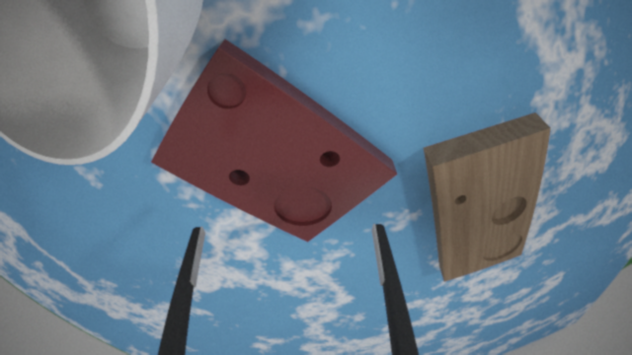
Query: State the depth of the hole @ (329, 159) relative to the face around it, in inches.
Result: 0.5
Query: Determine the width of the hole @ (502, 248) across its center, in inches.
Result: 1.6
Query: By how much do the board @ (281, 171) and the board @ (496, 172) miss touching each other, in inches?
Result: 0.8
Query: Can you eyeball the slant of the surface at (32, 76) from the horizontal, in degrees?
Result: 86
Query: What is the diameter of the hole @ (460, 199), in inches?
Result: 0.3
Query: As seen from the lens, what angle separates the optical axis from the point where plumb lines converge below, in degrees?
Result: 42
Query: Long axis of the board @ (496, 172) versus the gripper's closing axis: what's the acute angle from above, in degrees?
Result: 69
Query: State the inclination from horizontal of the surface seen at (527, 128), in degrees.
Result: 90
